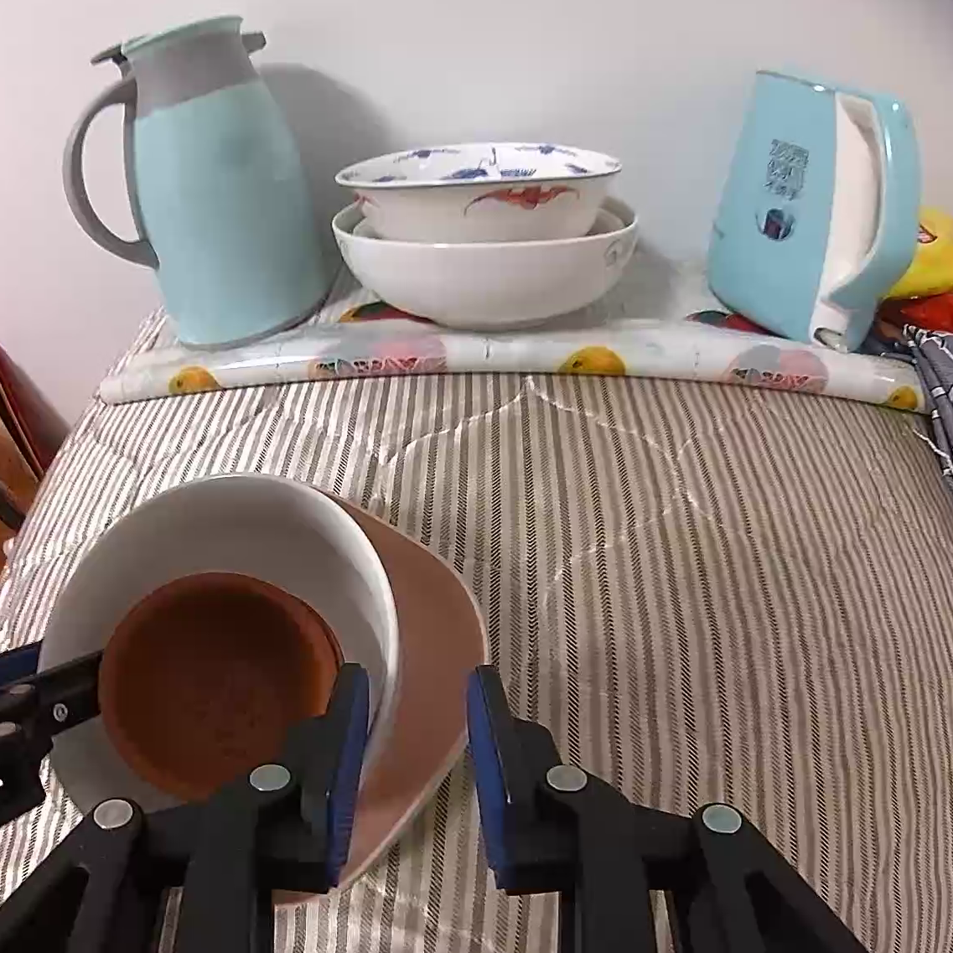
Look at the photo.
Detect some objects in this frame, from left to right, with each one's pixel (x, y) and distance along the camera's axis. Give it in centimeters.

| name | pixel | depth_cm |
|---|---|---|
| brown bowl | [202, 684] | 13.9 |
| blue electric kettle | [219, 192] | 24.6 |
| rolled plastic tablecloth | [685, 350] | 25.4 |

